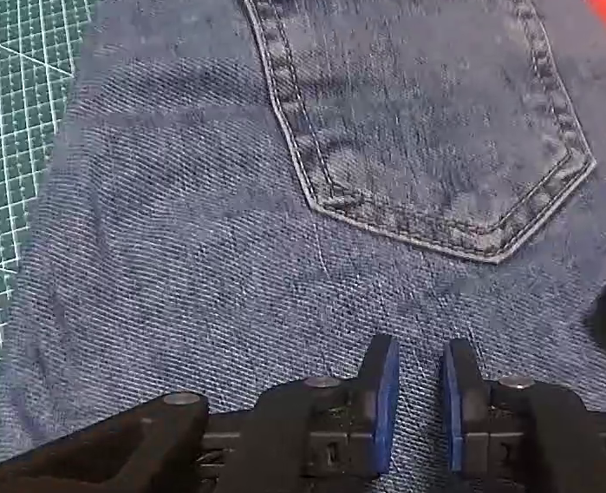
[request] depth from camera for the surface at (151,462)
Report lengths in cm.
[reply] approx. 8.0 centimetres
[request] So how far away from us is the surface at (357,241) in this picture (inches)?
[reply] approx. 7.4 inches
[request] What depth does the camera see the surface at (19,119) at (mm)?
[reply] approx. 218 millimetres
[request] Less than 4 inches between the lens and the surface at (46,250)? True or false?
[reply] false
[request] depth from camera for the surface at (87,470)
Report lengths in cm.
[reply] approx. 8.1 centimetres
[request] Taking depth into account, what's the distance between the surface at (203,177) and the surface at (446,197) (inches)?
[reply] approx. 2.9 inches
